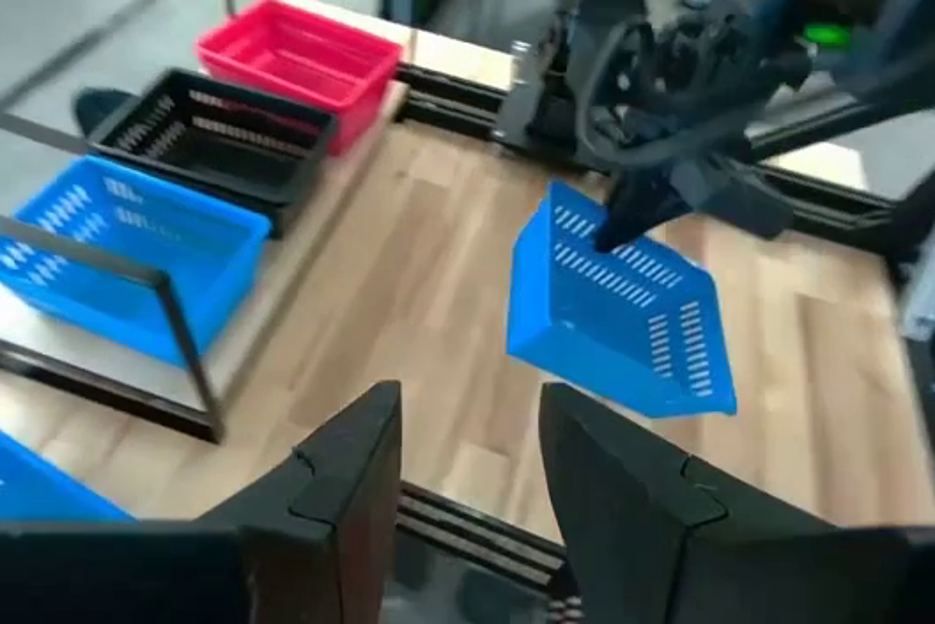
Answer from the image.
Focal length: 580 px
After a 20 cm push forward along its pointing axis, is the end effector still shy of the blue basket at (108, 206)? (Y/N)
Y
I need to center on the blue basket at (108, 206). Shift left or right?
Left
